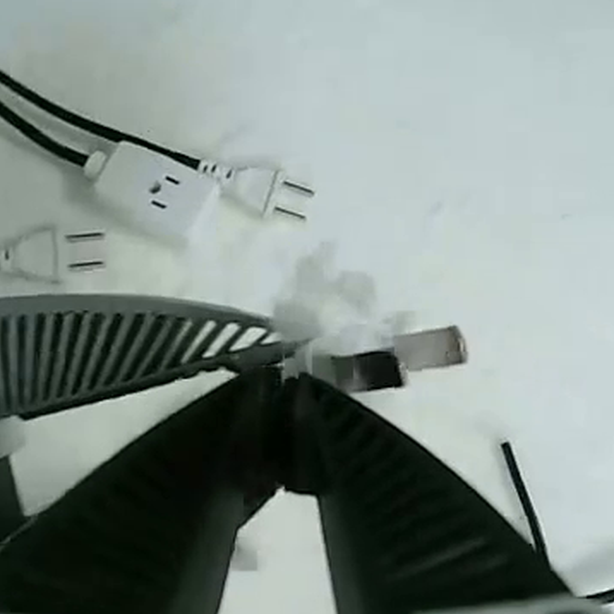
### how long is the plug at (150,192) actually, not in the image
Maybe 56 mm.

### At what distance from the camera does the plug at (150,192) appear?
It's roughly 326 mm from the lens.

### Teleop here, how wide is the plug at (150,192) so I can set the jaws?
It's about 33 mm across.

